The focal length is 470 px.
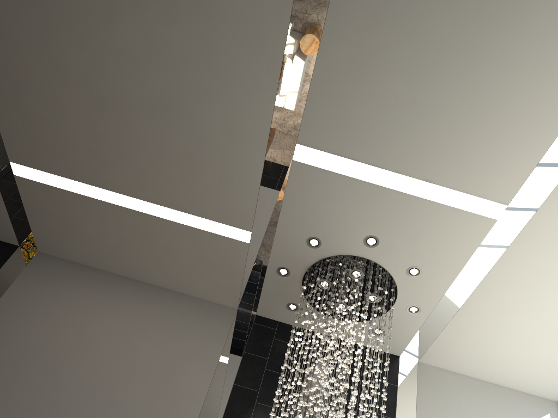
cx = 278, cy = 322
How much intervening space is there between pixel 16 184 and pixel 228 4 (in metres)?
3.88

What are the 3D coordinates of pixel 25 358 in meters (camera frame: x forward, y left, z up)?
(6.17, 3.33, -0.48)

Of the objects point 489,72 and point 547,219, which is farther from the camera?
point 547,219

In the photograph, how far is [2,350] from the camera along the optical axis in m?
6.19

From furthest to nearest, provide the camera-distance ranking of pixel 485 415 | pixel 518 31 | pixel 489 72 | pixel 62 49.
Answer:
pixel 485 415 > pixel 62 49 > pixel 489 72 > pixel 518 31

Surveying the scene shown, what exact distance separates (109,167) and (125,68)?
131 centimetres

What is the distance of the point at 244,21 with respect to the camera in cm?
416

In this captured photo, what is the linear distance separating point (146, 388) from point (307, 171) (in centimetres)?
345

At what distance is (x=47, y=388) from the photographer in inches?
236

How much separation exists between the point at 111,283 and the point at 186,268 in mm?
1252

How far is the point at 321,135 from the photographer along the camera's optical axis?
15.8ft

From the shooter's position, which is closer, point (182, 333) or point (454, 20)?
point (454, 20)

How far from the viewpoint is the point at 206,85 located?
4.68m

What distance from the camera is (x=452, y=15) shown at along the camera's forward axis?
3.80 m

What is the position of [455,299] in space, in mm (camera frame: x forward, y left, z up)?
(6156, -2310, 297)

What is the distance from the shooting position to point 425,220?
5.33 meters

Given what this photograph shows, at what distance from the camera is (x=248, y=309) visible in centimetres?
725

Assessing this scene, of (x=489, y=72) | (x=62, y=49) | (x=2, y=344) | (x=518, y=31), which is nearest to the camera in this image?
(x=518, y=31)

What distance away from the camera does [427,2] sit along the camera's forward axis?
12.4 ft

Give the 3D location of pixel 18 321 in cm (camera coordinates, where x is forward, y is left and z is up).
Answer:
(648, 359, 0)

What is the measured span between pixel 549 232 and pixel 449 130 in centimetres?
167

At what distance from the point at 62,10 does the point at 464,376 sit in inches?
270

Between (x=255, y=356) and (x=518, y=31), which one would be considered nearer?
(x=518, y=31)
